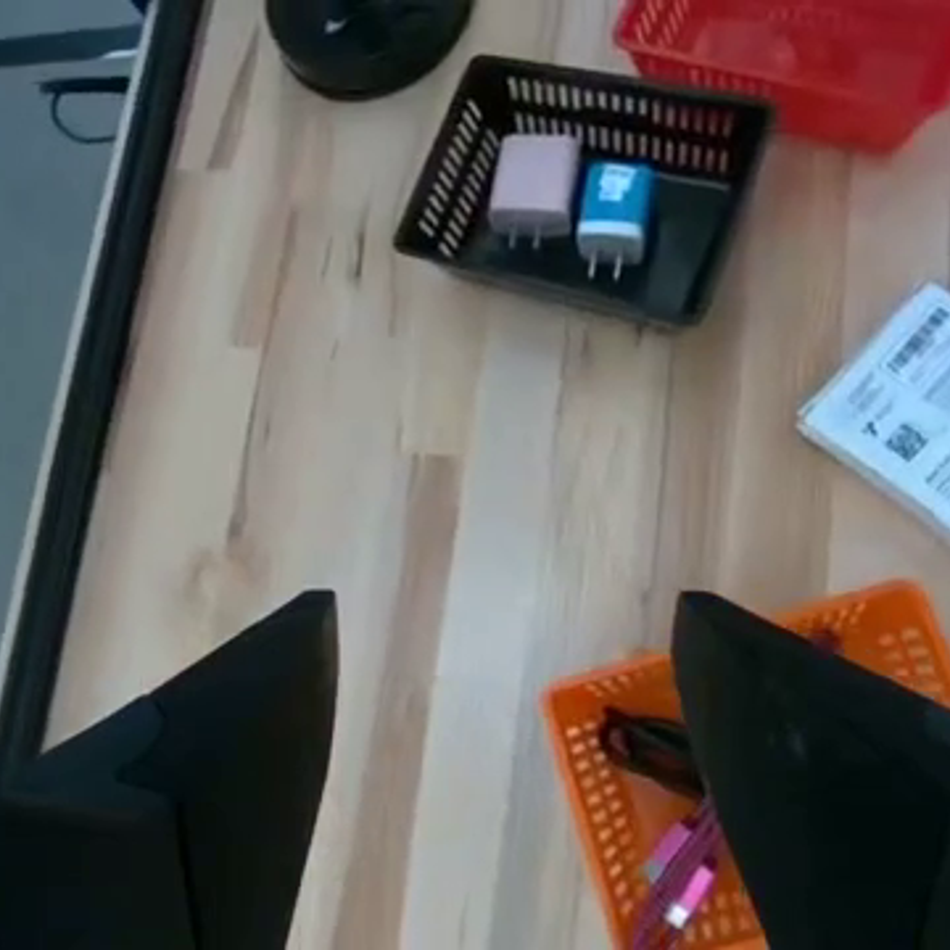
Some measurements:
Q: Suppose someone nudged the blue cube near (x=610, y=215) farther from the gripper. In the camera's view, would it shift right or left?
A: right
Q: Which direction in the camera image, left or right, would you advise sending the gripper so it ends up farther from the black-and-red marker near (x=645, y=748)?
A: left
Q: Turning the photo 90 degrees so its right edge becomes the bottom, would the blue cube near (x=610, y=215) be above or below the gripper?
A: below
